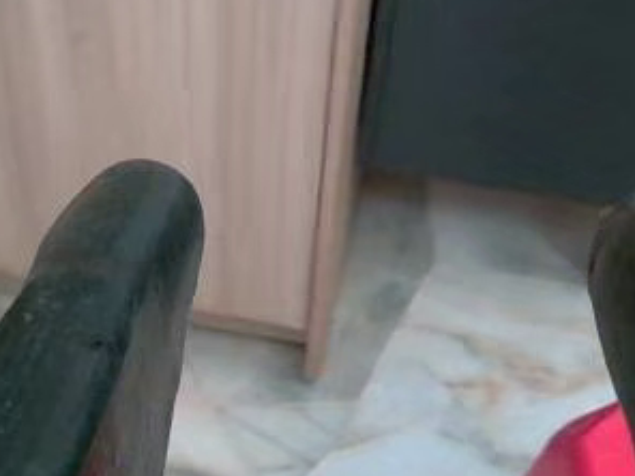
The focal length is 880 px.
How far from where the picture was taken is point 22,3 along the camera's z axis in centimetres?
78.3

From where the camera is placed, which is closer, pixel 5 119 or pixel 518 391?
pixel 5 119

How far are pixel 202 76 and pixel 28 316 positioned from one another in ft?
2.473

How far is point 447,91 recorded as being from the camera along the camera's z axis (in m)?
0.949

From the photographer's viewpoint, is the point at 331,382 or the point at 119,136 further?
the point at 331,382

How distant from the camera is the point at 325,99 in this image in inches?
31.42

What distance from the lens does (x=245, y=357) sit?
107.7cm

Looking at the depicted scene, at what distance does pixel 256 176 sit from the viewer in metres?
0.868

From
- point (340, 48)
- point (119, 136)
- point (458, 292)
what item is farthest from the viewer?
point (458, 292)

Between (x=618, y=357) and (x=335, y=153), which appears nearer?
(x=618, y=357)

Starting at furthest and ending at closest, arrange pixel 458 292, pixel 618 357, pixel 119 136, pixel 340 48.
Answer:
pixel 458 292 → pixel 119 136 → pixel 340 48 → pixel 618 357

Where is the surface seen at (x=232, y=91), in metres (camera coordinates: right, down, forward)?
(-0.079, -0.137, 0.809)

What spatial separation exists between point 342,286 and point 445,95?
341 mm

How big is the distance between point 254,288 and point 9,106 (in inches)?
12.46

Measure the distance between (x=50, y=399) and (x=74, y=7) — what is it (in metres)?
0.774

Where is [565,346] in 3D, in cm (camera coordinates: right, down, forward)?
(32.7, 14.3, 116.4)

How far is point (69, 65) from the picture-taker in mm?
819

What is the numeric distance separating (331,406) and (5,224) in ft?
1.384

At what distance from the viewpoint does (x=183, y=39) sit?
0.781 m

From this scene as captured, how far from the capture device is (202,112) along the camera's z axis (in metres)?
0.829

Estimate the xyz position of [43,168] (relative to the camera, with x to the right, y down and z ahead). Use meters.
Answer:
(-0.283, -0.073, 0.908)

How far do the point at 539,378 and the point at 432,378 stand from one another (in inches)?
5.55

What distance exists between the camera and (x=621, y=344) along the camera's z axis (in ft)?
0.322
